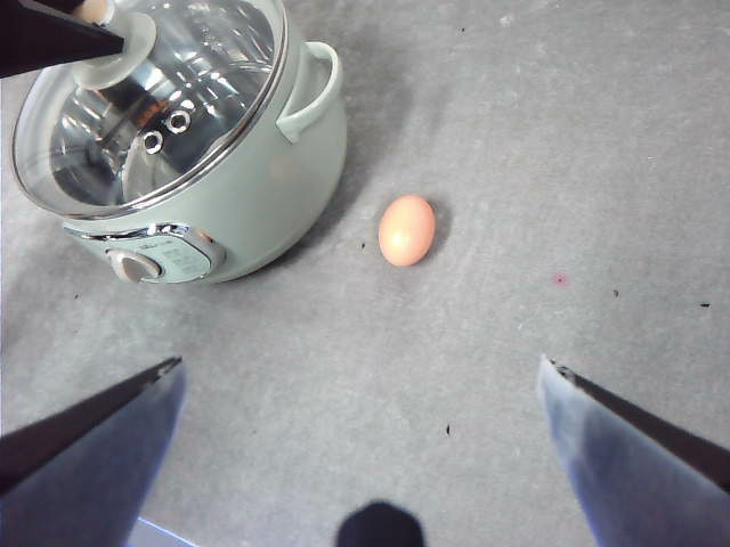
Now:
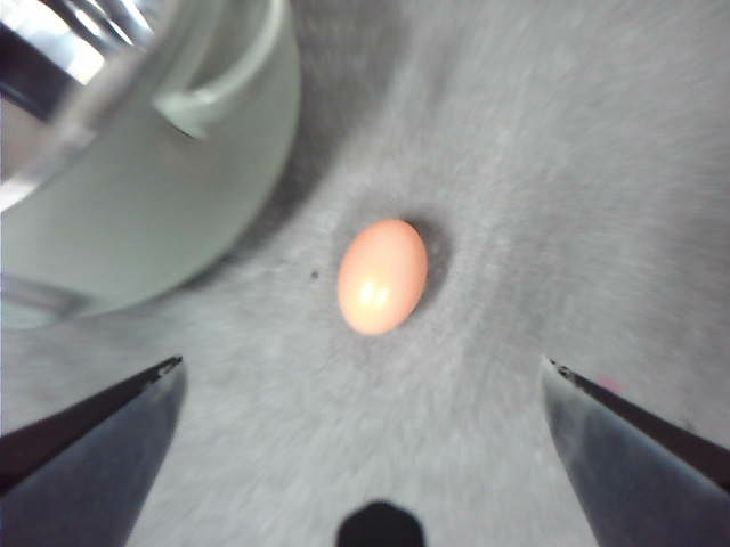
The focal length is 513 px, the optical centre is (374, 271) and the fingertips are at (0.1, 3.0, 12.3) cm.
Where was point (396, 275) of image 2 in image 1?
[415, 225]
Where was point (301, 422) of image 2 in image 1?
[364, 333]
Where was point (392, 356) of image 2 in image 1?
[419, 284]
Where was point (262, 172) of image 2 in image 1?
[329, 174]
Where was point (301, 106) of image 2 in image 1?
[347, 142]
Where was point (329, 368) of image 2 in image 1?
[378, 299]
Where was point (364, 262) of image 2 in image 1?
[393, 219]
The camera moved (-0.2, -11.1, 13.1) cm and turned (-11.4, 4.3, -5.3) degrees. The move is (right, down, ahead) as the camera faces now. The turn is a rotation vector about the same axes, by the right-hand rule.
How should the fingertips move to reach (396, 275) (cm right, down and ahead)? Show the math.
In image 1: (415, 225)
Lens distortion: small
With the camera's turn undone = (415, 225) rotated by (11.4, -4.3, 5.3) degrees = (386, 122)
Parallax in y = 122 - 275 = -153 px
Pixels from centre = 122 - 271 = -149 px
Depth = (focal length × move down - pixels from centre × move ahead) / parallax = (513 × (-11.1) - (-149) × 13.1) / (-153) = (-5694.3 - (-1951.9)) / (-153) = -3742.4 / (-153) = 24.5 cm
Right of the camera = (x - centre x) × depth / focal length = (396 - 374) × 24.5 / 513 = 1.1 cm
Down from the camera = (y - centre y) × depth / focal length = (275 - 271) × 24.5 / 513 = 0.2 cm
From the fingertips = (right, down, depth) - fingertips = (1.1, 0.2, 24.5) - (0.1, 3.0, 12.3) = (1.0, -2.8, 12.2) cm
If I closed now, would that point be between the fingertips? no
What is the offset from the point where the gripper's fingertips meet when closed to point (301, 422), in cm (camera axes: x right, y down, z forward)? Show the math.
In image 1: (364, 333)
Lens distortion: small
With the camera's turn undone = (364, 333) rotated by (11.4, -4.3, 5.3) degrees = (324, 228)
Parallax in y = 228 - 422 = -194 px
Pixels from centre = 228 - 271 = -43 px
Depth = (focal length × move down - pixels from centre × move ahead) / parallax = (513 × (-11.1) - (-43) × 13.1) / (-194) = (-5694.3 - (-563.3)) / (-194) = -5131 / (-194) = 26.4 cm
Right of the camera = (x - centre x) × depth / focal length = (301 - 374) × 26.4 / 513 = -3.8 cm
Down from the camera = (y - centre y) × depth / focal length = (422 - 271) × 26.4 / 513 = 7.8 cm
From the fingertips = (right, down, depth) - fingertips = (-3.8, 7.8, 26.4) - (0.1, 3.0, 12.3) = (-3.9, 4.8, 14.1) cm
If I closed now, would that point be between the fingertips? no
